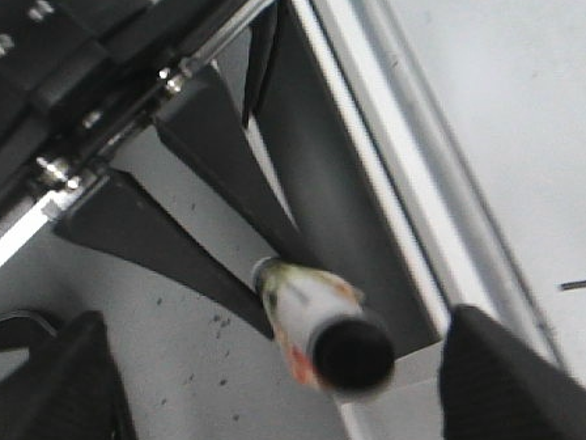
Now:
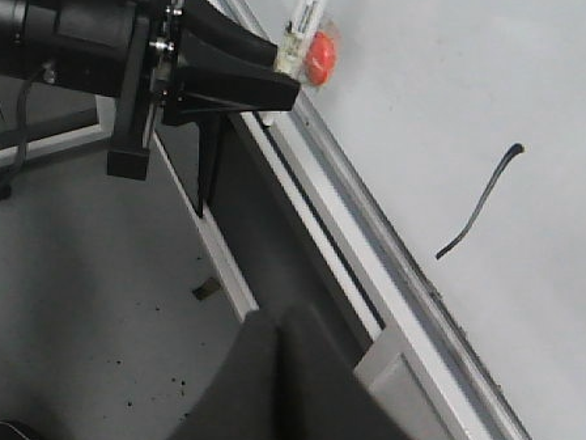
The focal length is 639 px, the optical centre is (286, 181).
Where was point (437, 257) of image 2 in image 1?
[562, 288]
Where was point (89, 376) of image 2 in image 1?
[120, 267]
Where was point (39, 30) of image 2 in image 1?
moved
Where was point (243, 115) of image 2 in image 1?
[306, 27]
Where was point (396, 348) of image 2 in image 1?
hidden
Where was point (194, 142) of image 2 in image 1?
[243, 46]
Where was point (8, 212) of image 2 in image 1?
hidden
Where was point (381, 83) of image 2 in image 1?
[522, 38]
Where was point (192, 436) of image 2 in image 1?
on the gripper
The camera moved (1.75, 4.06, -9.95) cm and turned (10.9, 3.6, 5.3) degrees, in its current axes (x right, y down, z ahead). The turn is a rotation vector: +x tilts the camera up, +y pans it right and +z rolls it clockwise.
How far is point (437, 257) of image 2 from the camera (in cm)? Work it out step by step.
Same point in image 1: (562, 288)
Lens distortion: small
Without the rotation = (562, 288) rotated by (-10.9, -3.6, -5.3) degrees = (542, 389)
Shift in y = 389 - 257 = 132 px
Pixels from centre = 389 - 181 = 208 px
Depth = (focal length × move down - pixels from centre × move ahead) / shift = (639 × 4.06 - 208 × (-9.95)) / 132 = (2594.34 - (-2069.6)) / 132 = 4663.94 / 132 = 35.3 cm
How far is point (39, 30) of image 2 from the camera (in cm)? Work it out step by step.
Same point in image 1: it moved, so can't triangulate
Depth by eye ≈ 30.8 cm
